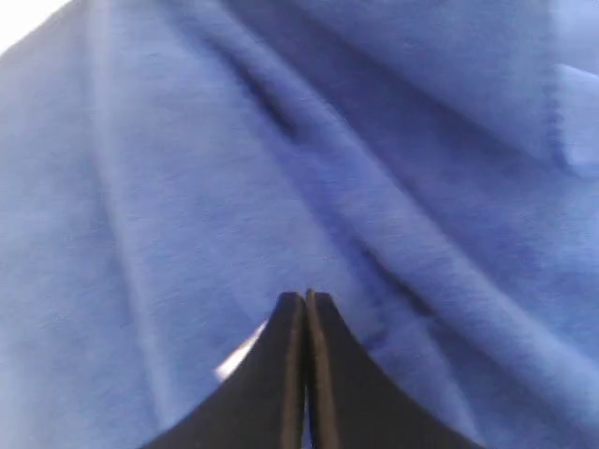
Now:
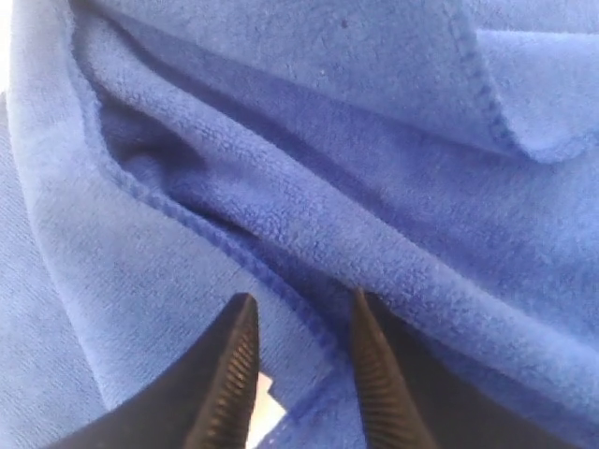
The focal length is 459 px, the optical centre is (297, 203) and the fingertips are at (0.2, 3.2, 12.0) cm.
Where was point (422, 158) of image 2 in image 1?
[458, 154]
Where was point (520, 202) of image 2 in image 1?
[532, 211]
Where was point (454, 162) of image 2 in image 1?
[485, 163]
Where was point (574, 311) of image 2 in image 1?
[559, 313]
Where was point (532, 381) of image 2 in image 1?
[519, 368]
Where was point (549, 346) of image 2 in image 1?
[537, 341]
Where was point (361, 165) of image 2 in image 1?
[404, 150]
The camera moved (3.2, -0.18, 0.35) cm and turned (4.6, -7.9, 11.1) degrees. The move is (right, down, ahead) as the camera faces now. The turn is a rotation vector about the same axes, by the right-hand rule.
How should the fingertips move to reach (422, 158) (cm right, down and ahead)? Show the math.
Match in image 1: (458, 154)
Lens distortion: small
Without the rotation = (458, 154) rotated by (-4.6, 7.9, -11.1) degrees = (521, 151)
Parallax in x = 521 - 422 = 99 px
Pixels from centre = 521 - 297 = 224 px
Depth = (focal length × move right - pixels from centre × move ahead) / parallax = (459 × 3.2 - 224 × 0.35) / 99 = (1468.8 - 78.4) / 99 = 1390.4 / 99 = 14.0 cm
Right of the camera = (x - centre x) × depth / focal length = (422 - 297) × 14.0 / 459 = 3.8 cm
Down from the camera = (y - centre y) × depth / focal length = (158 - 203) × 14.0 / 459 = -1.4 cm
From the fingertips = (right, down, depth) - fingertips = (3.8, -1.4, 14.0) - (0.2, 3.2, 12.0) = (3.6, -4.6, 2.0) cm
If I closed now, would that point be between the fingertips? no
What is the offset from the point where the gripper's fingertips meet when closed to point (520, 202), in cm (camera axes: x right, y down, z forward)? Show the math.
Match in image 1: (532, 211)
Lens distortion: small
Without the rotation = (532, 211) rotated by (-4.6, 7.9, -11.1) degrees = (619, 194)
Parallax in x = 619 - 520 = 99 px
Pixels from centre = 619 - 297 = 322 px
Depth = (focal length × move right - pixels from centre × move ahead) / parallax = (459 × 3.2 - 322 × 0.35) / 99 = (1468.8 - 112.7) / 99 = 1356.1 / 99 = 13.7 cm
Right of the camera = (x - centre x) × depth / focal length = (520 - 297) × 13.7 / 459 = 6.7 cm
Down from the camera = (y - centre y) × depth / focal length = (202 - 203) × 13.7 / 459 = 0.0 cm
From the fingertips = (right, down, depth) - fingertips = (6.7, 0.0, 13.7) - (0.2, 3.2, 12.0) = (6.5, -3.2, 1.7) cm
If I closed now, would that point be between the fingertips? no
